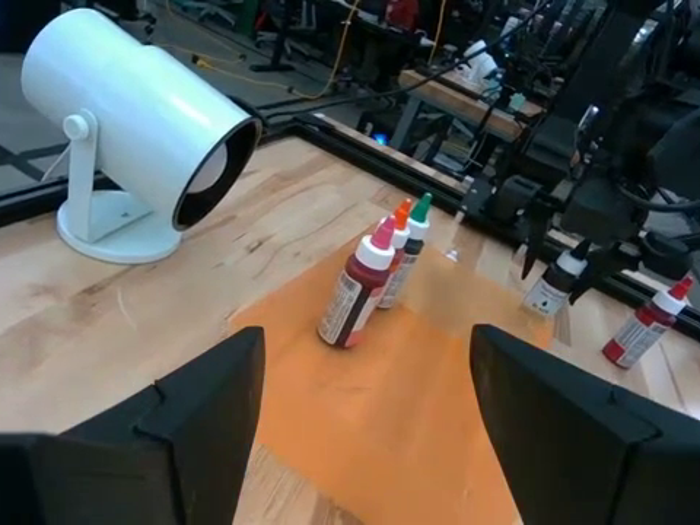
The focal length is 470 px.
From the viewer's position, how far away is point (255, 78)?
386.0 cm

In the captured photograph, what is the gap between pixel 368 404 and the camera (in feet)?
1.215

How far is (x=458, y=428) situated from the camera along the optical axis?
38.6 centimetres

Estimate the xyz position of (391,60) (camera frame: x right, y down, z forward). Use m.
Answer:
(0.316, -1.563, 3.677)

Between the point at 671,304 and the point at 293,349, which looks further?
the point at 671,304

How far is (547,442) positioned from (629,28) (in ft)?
2.257

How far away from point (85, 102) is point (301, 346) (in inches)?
9.69

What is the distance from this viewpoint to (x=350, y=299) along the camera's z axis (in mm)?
380

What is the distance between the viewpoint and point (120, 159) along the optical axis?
338mm

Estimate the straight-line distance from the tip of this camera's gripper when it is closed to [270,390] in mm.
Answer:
256

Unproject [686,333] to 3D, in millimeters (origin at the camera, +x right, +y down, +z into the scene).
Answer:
(505, 106, 727)

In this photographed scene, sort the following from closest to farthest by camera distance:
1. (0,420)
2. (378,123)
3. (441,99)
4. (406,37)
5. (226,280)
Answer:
(0,420)
(226,280)
(441,99)
(378,123)
(406,37)

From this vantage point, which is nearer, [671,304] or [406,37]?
[671,304]

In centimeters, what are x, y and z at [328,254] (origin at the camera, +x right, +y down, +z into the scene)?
(-2.5, -0.9, 53.7)

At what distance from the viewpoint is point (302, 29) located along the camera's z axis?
14.707 feet

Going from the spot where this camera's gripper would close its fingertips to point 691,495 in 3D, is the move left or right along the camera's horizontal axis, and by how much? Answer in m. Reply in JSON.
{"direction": "right", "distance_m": 0.030}

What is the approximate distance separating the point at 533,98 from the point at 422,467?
6.084 ft

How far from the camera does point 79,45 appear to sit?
33.2 cm

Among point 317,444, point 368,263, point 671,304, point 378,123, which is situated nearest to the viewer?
point 317,444

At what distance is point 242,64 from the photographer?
4.069 metres

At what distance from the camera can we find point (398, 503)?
309 mm

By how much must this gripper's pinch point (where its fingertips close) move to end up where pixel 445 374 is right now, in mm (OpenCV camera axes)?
(82, 82, 327)

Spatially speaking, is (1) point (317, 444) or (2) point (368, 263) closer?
(1) point (317, 444)

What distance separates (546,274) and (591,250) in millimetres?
54

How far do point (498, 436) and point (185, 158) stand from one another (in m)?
0.298

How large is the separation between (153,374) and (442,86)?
2.011m

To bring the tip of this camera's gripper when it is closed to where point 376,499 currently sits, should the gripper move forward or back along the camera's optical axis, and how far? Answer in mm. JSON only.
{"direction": "forward", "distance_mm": 196}
